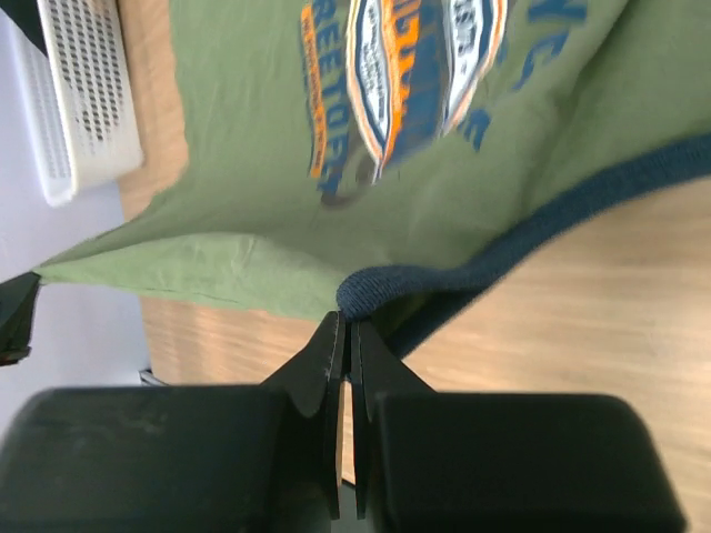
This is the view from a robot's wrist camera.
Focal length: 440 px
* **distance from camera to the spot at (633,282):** 22.1 centimeters
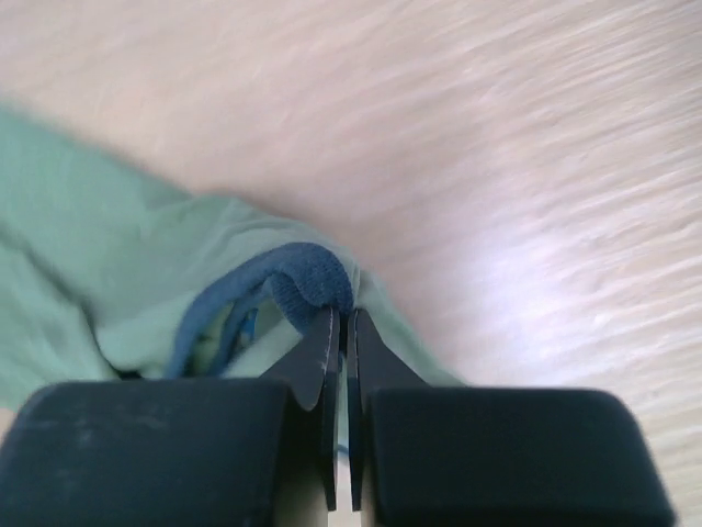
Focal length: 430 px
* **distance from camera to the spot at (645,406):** 30.8 centimeters
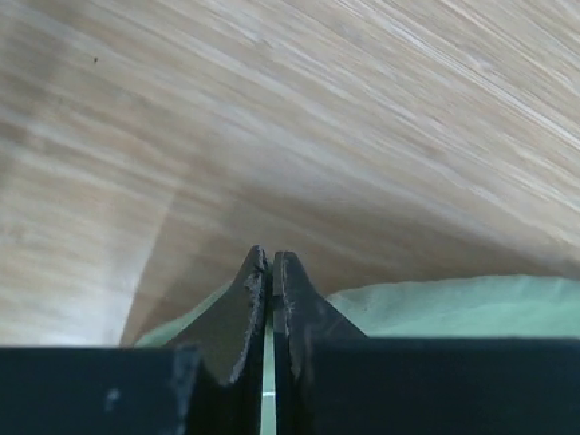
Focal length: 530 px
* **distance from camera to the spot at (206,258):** 22.0 centimeters
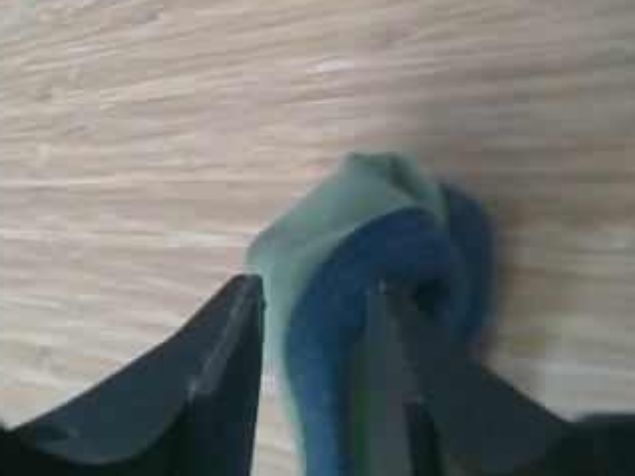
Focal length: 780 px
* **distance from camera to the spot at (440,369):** 9.5 centimeters
